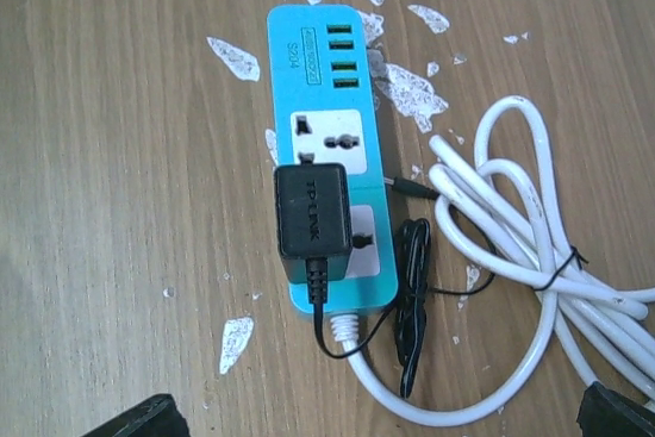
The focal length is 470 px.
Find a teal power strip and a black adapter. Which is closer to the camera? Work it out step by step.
Teal power strip: pixel (318, 58), depth ≈ 23.2 cm
Black adapter: pixel (311, 191), depth ≈ 16.5 cm
Comparison: 16.5 < 23.2
Answer: black adapter
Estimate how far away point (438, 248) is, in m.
0.250
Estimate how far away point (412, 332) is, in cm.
22.0
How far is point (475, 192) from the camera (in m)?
0.225
